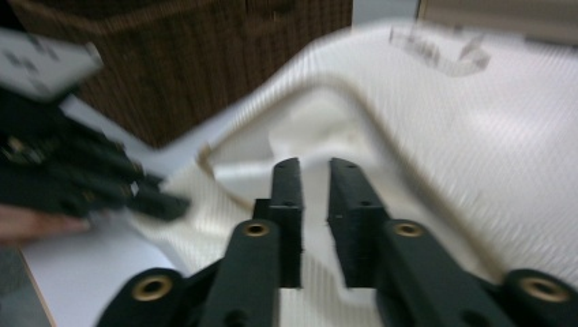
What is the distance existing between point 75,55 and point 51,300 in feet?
0.497

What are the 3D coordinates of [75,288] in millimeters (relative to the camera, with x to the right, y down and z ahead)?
(-137, 81, 189)

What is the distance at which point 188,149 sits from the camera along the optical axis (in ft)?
0.987

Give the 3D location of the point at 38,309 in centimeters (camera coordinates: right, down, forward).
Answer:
(-15.3, 9.0, 18.0)

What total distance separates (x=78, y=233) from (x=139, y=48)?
15.6cm

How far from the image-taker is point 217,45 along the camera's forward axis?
0.301 meters

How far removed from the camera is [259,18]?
0.327m

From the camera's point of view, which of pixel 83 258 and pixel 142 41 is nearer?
pixel 83 258

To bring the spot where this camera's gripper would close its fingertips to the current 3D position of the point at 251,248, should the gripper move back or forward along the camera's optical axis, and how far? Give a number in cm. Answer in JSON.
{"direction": "back", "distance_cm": 5.1}

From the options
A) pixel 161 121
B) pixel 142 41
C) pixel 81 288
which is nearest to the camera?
pixel 81 288

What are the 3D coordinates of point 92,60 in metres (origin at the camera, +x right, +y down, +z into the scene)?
(-0.117, -0.061, 0.175)

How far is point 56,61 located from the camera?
0.538ft

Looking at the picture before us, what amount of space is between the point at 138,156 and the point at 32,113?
0.137 m

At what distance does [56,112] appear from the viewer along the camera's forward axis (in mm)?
171

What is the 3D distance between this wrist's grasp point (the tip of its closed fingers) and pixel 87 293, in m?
0.172

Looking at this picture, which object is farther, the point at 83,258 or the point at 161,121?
the point at 161,121

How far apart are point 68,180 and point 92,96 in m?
0.190

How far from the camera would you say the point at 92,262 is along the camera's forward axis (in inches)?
8.01

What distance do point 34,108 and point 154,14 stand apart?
5.18 inches

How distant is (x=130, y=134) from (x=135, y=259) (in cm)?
16.0

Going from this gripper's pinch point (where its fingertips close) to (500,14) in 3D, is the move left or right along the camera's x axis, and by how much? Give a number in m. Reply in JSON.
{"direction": "right", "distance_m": 0.794}

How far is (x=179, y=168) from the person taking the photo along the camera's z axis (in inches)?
11.05

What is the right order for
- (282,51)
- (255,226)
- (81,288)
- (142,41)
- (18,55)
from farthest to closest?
(282,51) > (142,41) > (81,288) > (18,55) > (255,226)

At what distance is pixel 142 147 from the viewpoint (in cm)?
30.5

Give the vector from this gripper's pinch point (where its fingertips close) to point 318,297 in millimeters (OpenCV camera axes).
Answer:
(8, 69, 54)

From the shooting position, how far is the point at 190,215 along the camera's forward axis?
21.8 centimetres

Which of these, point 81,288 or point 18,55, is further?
point 81,288
